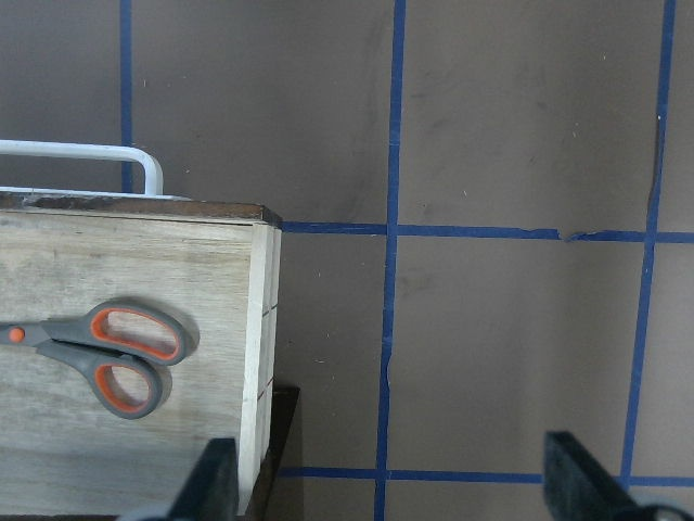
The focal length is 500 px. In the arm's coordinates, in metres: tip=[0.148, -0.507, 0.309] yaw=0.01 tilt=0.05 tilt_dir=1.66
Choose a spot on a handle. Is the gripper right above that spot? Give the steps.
Handle: at (41, 149)
Going straight down, the gripper lands at: (366, 304)
Offset right in the image: about -0.207 m
Offset up in the image: about 0.126 m
Image right, in the arm's axes = (cos(yaw), sin(yaw)) = (cos(0.01), sin(0.01)) = (1.000, 0.010)
Image up, in the arm's axes = (-sin(yaw), cos(yaw)) = (-0.010, 1.000)
Move = offset right * image right + offset up * image up = -0.207 * (1.000, 0.010) + 0.126 * (-0.010, 1.000) = (-0.208, 0.124) m
New position = tip + move = (0.148, -0.507) + (-0.208, 0.124) = (-0.060, -0.383) m
Length of the move = sqrt((-0.208)^2 + 0.124^2) = 0.242 m
Lined up (within 0.02 m)? 0.242 >= 0.02, so no
